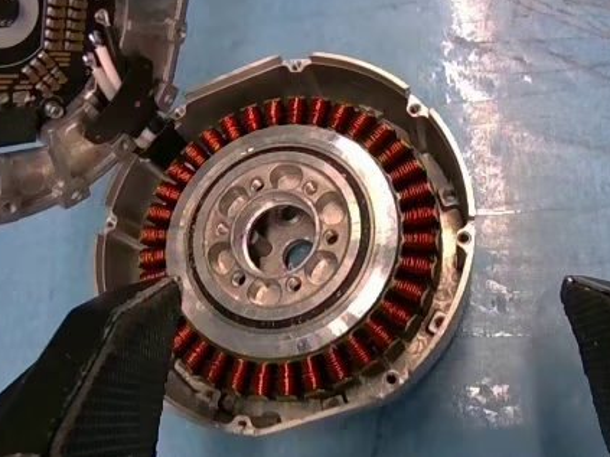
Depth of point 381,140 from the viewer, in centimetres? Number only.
13.9
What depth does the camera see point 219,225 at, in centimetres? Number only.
14.5
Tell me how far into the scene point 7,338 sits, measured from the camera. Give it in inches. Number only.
7.7
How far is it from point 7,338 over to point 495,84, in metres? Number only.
0.179
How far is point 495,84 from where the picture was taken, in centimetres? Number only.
16.6
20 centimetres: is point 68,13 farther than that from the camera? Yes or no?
No.
